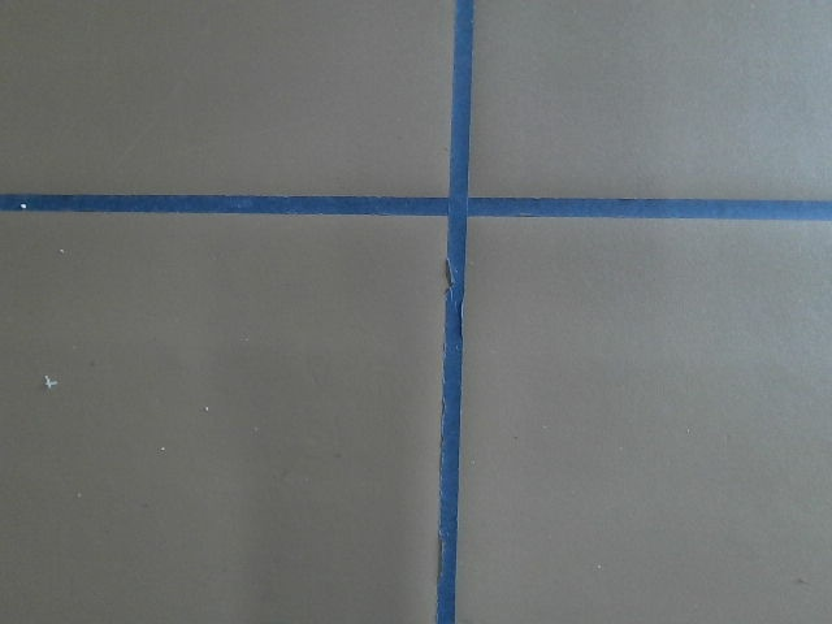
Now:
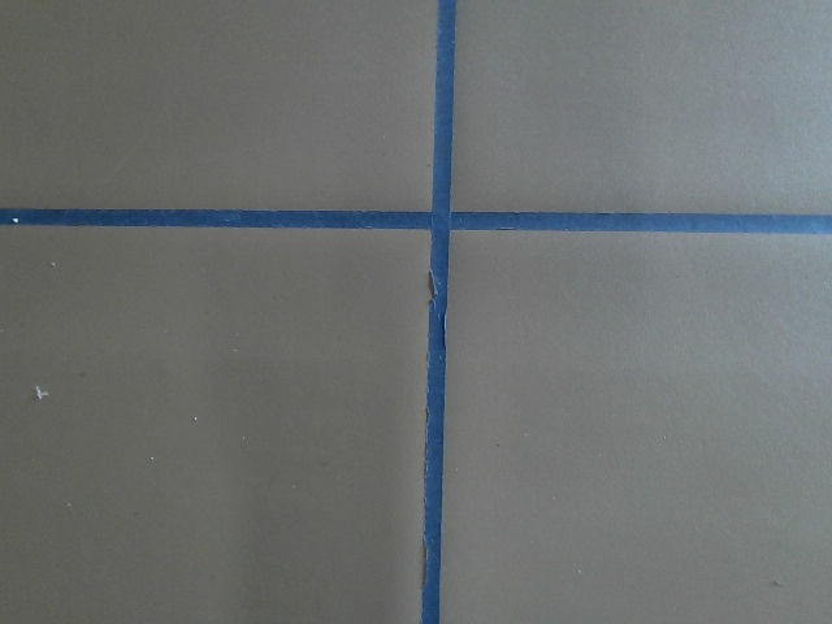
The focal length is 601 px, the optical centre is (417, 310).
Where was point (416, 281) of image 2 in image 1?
[432, 269]
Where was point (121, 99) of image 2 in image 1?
[130, 82]
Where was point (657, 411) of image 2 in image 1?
[680, 403]
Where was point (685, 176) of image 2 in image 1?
[712, 160]
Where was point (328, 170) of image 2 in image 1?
[342, 155]
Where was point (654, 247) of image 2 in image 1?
[679, 234]
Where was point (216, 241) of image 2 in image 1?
[227, 227]
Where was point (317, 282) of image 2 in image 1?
[331, 270]
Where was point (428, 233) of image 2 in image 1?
[445, 219]
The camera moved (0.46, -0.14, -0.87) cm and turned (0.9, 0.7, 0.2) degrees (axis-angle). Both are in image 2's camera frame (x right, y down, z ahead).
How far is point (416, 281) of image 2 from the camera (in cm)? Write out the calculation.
Same point in image 1: (432, 269)
Lens distortion: small
Without the rotation = (432, 269) rotated by (-0.9, -0.7, -0.2) degrees = (425, 278)
Shift in x = 425 - 416 = 9 px, too small to triangulate
Depth ~ 33.7 cm
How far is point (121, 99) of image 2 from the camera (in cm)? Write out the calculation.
Same point in image 1: (130, 82)
Lens distortion: small
Without the rotation = (130, 82) rotated by (-0.9, -0.7, -0.2) degrees = (122, 92)
Shift in y = 92 - 99 = -7 px, too small to triangulate
Depth ~ 35.0 cm
